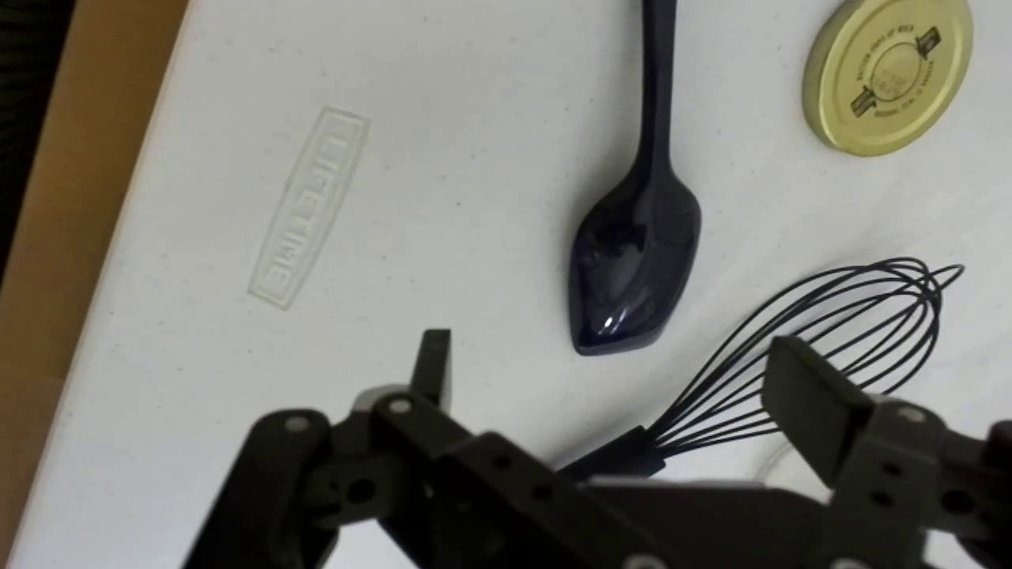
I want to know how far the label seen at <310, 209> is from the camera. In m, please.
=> around 0.205m
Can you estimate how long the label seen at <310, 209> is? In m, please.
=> around 0.075m
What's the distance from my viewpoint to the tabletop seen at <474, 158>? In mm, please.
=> around 211mm
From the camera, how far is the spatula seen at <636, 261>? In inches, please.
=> around 8.9in
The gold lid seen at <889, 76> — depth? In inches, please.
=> around 8.9in
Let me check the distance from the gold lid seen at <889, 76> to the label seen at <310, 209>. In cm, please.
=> around 22.6cm
